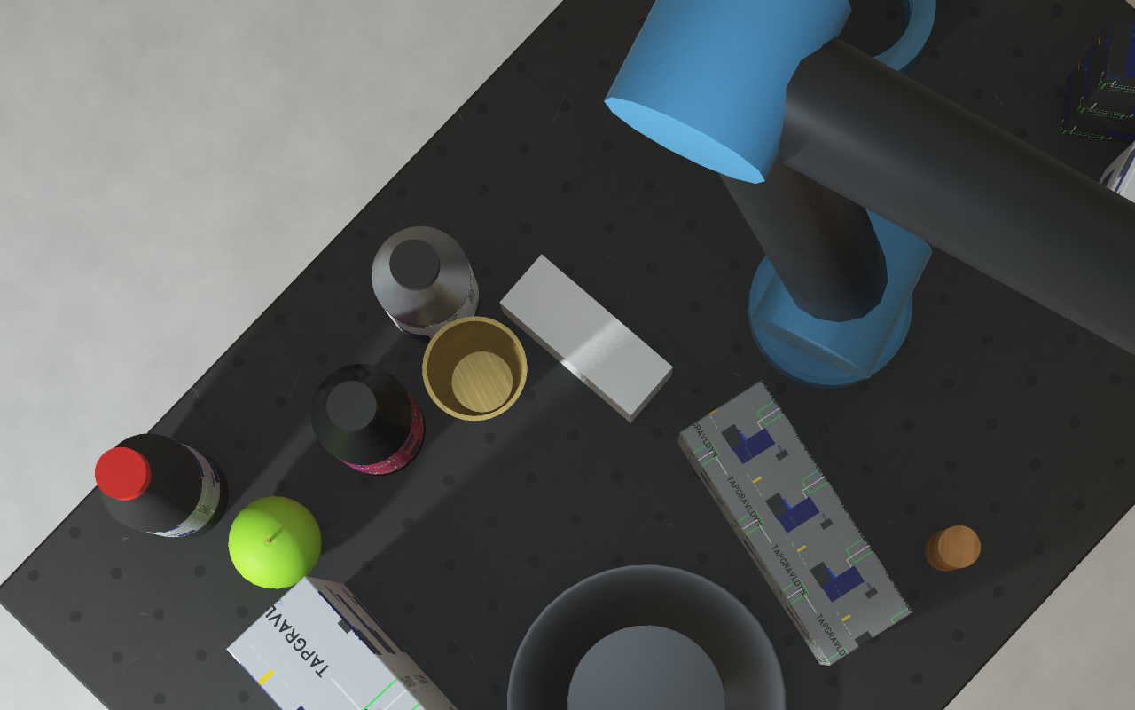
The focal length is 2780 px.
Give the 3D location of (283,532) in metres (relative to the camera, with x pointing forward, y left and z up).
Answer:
(1.784, 0.182, -0.114)

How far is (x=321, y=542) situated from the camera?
1813 mm

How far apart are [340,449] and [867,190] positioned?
0.545 m

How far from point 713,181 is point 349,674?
0.449 m

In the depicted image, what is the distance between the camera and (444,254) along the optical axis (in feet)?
5.613

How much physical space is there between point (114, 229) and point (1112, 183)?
1.138m

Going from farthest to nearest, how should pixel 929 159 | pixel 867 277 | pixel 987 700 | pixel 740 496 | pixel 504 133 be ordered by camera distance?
pixel 987 700 → pixel 504 133 → pixel 740 496 → pixel 867 277 → pixel 929 159

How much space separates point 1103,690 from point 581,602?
868 mm

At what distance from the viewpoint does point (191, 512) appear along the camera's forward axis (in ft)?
5.656

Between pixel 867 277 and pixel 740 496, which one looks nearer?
pixel 867 277

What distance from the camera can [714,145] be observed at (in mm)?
1231

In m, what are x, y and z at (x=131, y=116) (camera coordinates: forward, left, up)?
(2.600, 0.408, 0.223)

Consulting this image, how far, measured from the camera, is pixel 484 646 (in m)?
1.828

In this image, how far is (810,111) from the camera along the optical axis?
4.050 feet

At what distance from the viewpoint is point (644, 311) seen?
6.065 feet

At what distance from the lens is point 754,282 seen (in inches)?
71.51

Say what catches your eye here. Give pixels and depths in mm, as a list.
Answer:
- box (793, 524): 1738 mm

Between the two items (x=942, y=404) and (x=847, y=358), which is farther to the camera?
(x=942, y=404)
